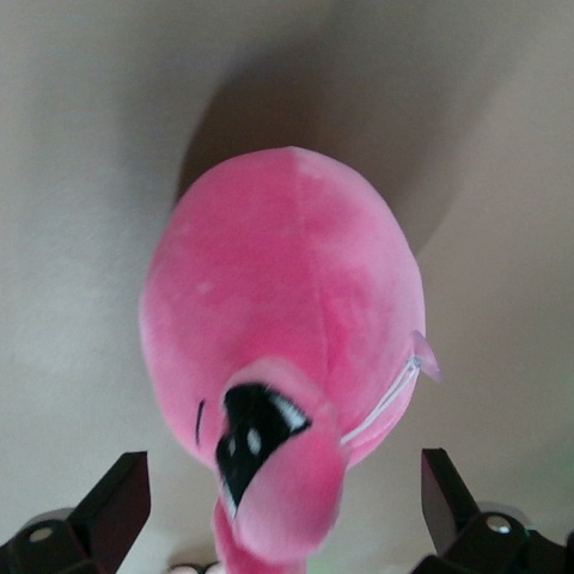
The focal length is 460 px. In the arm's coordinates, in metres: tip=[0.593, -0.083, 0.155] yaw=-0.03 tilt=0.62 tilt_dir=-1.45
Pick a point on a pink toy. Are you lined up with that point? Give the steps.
Pink toy: at (282, 305)
Where the gripper would land if lowered straight down: (285, 457)
Gap right in the image ≈ 0.004 m
Gap up in the image ≈ 0.038 m
Image right, in the arm's axes = (cos(yaw), sin(yaw)) = (cos(-0.03), sin(-0.03)) = (1.000, -0.030)
Image up, in the arm's axes = (-sin(yaw), cos(yaw)) = (0.030, 1.000)
Move = gap right × image right + gap up × image up = 0.004 × (1.000, -0.030) + 0.038 × (0.030, 1.000) = (0.005, 0.038) m
Goal = tip + move = (0.593, -0.083) + (0.005, 0.038) = (0.598, -0.045) m
Length of the move = √(0.005² + 0.038²) = 0.038 m
Lined up (within 0.02 m)? 0.038 ≥ 0.02, so no
